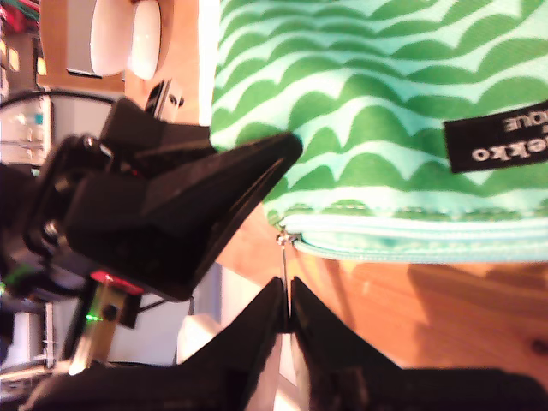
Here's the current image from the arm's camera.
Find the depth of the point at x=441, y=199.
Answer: About 4.9 inches
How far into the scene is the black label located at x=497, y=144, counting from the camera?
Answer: About 4.8 inches
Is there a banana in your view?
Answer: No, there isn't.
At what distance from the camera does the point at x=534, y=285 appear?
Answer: About 5.5 inches
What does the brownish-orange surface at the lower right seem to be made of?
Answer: It seems to be made of wood.
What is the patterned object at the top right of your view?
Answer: It looks like a green and white fabric pouch with a zipper.
